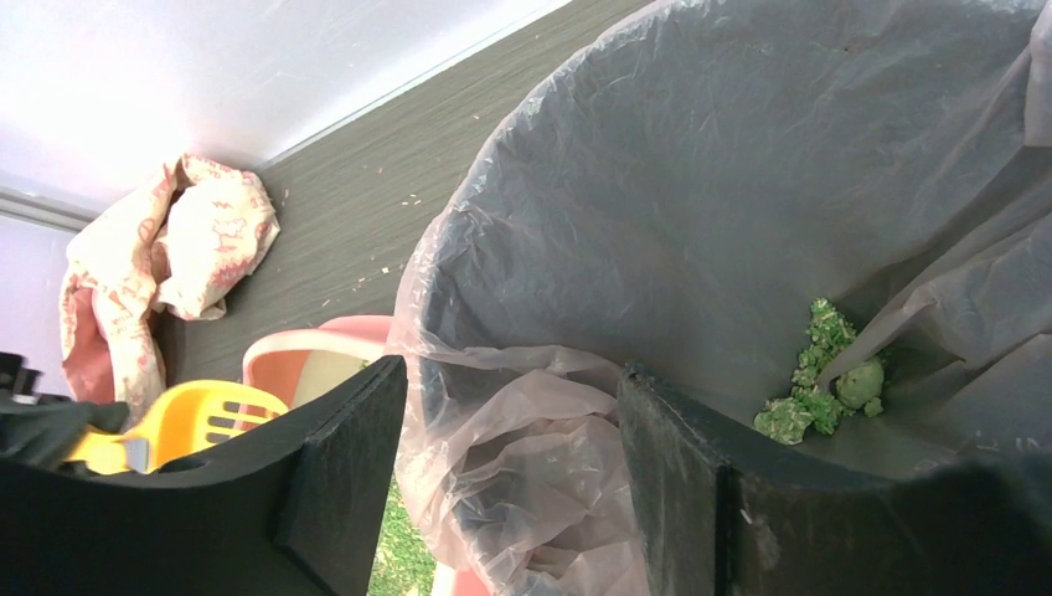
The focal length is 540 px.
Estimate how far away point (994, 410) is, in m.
0.200
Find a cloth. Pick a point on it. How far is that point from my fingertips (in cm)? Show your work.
Where the fingertips would meet: pixel (508, 369), depth ≈ 14.9 cm
Cloth: pixel (173, 245), depth ≈ 64.9 cm
Forward = object depth - fingertip depth = 64.9 - 14.9 = 50.0 cm
Right of the fingertips ≈ -42.0 cm
Down from the fingertips ≈ -9.0 cm
Total distance = √(forward² + right² + down²) = √(50.0² + (-42.0)² + (-9.0)²) = 65.9 cm
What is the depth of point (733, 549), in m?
0.070
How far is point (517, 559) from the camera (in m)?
0.171
